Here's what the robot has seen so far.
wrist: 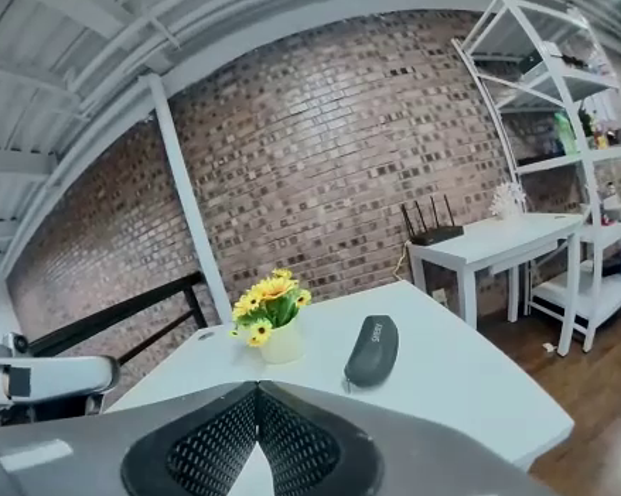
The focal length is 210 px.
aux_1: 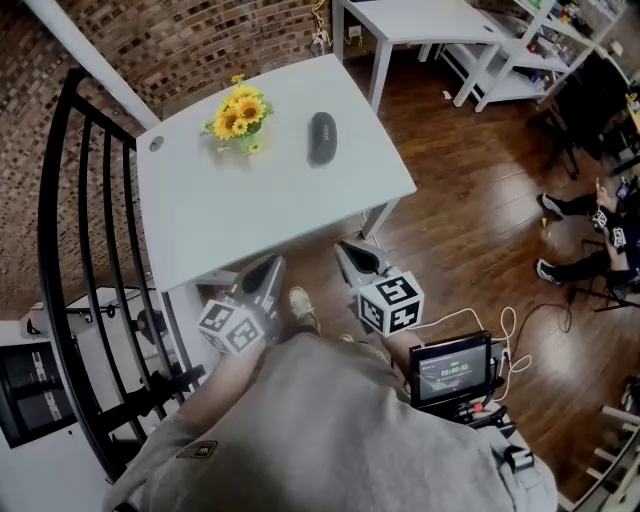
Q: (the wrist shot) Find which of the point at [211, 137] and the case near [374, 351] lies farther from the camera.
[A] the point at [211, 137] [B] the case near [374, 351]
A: [A] the point at [211, 137]
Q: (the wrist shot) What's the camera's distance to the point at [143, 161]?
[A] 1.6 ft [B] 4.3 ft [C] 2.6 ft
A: [B] 4.3 ft
